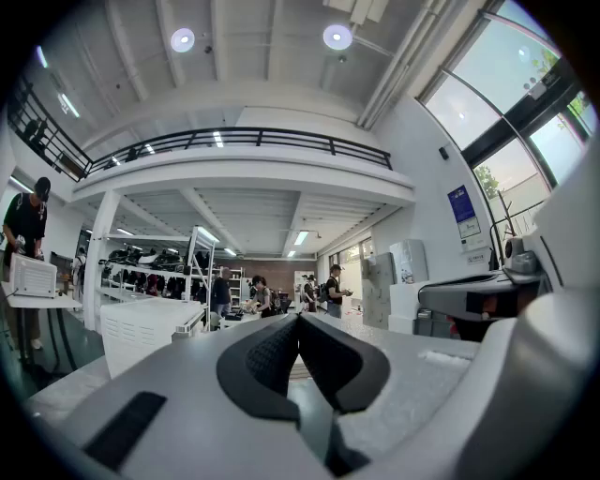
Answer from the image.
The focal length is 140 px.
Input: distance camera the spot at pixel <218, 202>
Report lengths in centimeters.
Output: 252.7
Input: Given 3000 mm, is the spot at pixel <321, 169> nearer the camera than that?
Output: yes
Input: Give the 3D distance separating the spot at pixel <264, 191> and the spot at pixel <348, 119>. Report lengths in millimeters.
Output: 2813
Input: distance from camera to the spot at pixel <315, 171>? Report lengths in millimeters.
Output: 1757
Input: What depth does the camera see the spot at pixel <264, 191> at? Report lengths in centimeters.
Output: 227.0
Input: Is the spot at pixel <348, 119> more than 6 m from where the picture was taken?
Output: no
